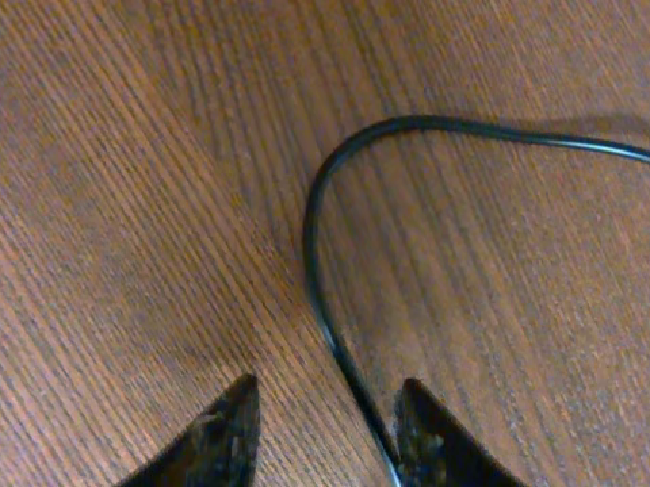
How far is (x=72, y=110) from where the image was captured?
10.8 centimetres

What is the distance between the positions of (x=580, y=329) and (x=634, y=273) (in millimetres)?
24

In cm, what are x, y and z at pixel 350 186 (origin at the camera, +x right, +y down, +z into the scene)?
(0.7, -1.5, 11.6)

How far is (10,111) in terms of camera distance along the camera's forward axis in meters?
0.11

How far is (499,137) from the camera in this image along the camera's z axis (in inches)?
4.77

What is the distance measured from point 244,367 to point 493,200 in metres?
0.08

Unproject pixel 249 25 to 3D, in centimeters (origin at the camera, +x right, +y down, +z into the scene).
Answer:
(-1.9, -5.7, 11.4)

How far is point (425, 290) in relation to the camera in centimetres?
11.7

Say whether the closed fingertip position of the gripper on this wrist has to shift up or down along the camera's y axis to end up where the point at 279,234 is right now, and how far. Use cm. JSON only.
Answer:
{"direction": "up", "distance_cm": 3.6}

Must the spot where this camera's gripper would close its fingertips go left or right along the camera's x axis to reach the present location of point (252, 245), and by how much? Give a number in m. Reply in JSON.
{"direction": "left", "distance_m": 0.020}

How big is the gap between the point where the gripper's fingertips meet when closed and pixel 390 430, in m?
0.03

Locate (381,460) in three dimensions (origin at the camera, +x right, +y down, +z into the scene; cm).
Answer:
(1.5, 5.7, 11.4)

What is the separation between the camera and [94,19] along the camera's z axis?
0.360ft

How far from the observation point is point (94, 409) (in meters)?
0.11

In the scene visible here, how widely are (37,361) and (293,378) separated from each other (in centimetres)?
6.1

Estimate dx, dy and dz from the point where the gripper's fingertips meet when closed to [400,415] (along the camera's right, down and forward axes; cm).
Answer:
(1.4, 0.3, -0.2)

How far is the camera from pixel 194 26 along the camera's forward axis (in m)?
0.11

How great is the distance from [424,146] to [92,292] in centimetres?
9.2

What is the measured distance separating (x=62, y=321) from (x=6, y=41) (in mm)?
69

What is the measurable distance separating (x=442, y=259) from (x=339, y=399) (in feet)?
0.15

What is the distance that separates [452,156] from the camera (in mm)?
120

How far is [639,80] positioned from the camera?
12.9cm
